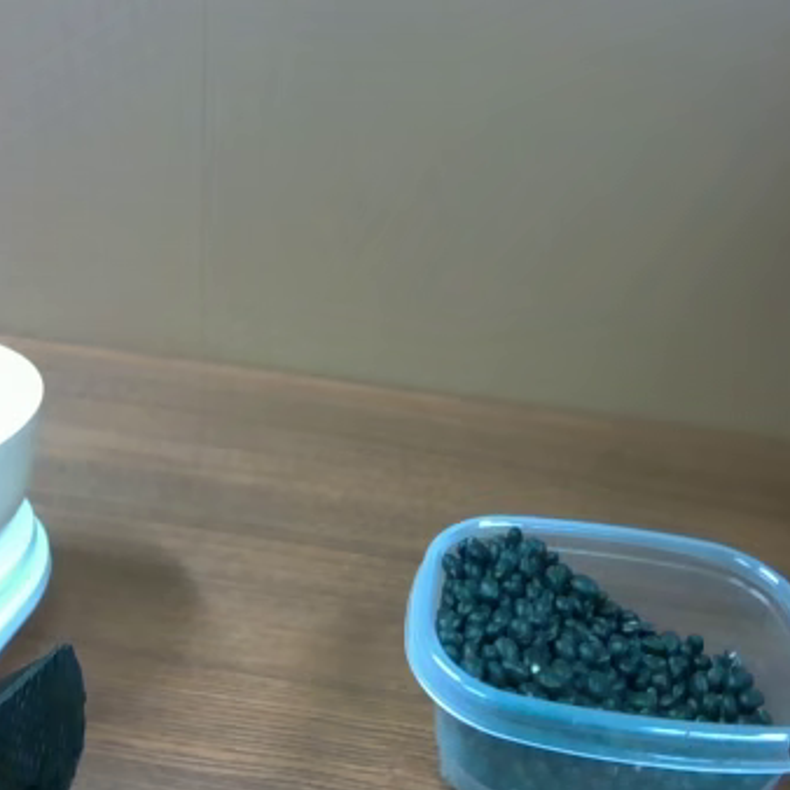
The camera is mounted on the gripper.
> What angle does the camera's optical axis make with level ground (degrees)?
25
